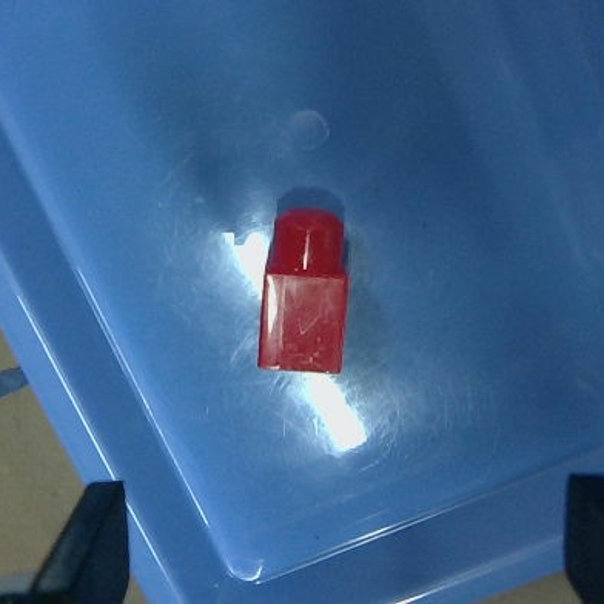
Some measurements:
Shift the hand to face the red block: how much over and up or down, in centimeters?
left: 0.7cm / up: 2.4cm

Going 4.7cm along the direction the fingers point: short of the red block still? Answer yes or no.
yes

